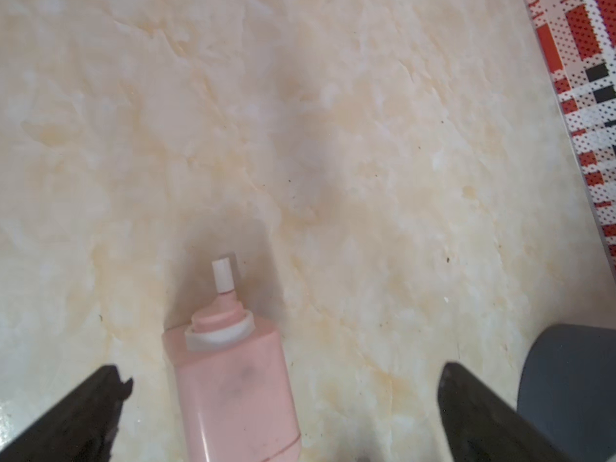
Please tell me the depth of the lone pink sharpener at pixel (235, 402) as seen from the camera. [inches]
around 5.9 in
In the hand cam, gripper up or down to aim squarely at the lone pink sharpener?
down
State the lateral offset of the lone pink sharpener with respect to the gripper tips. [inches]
left: 0.8 in
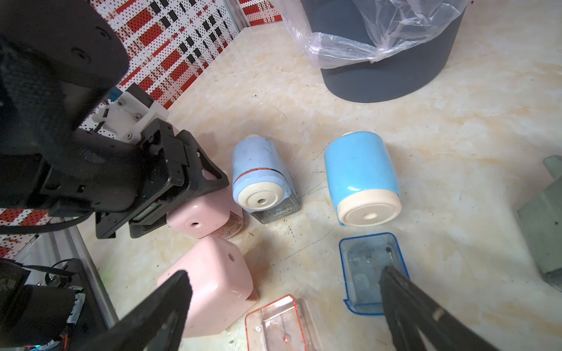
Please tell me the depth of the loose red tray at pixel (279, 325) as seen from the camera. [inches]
around 7.7 in
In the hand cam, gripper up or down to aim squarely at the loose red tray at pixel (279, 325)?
down
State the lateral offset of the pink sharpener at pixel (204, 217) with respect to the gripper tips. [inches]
left: 3.4 in
